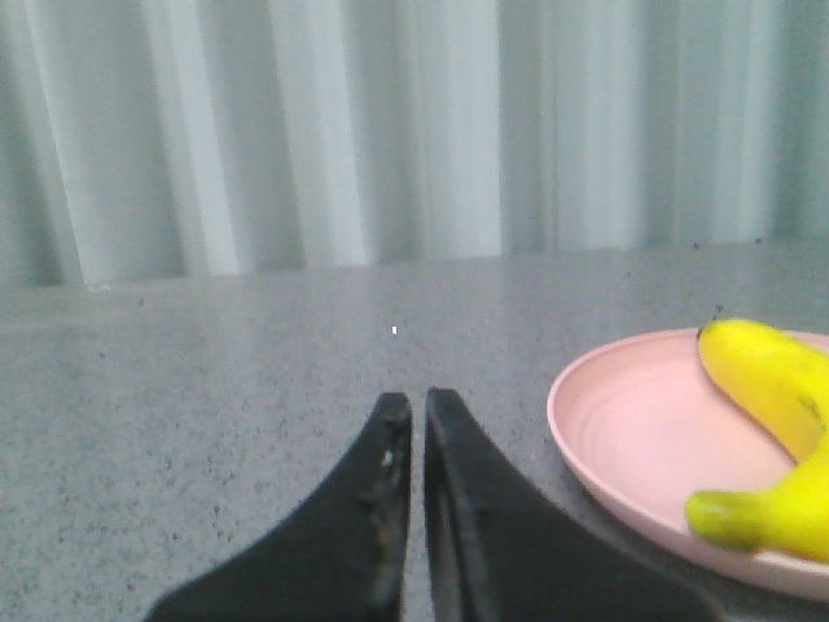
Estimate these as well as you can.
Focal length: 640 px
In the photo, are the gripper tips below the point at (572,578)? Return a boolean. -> False.
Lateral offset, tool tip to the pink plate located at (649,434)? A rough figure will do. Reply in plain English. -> Lining my fingers up with the pink plate takes a sideways move of 120 millimeters right.
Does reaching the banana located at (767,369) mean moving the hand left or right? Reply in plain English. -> The banana located at (767,369) is positioned to the gripper's right.
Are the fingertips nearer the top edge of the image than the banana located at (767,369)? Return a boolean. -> False.
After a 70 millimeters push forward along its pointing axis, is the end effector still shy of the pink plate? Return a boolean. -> True
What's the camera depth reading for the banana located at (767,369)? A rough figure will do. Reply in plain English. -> The distance between the lens and the banana located at (767,369) is 298 millimeters.
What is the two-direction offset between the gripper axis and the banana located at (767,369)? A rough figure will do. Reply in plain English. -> The alignment correction needed for the banana located at (767,369) in the tool frame is 165 millimeters right and 69 millimeters down.
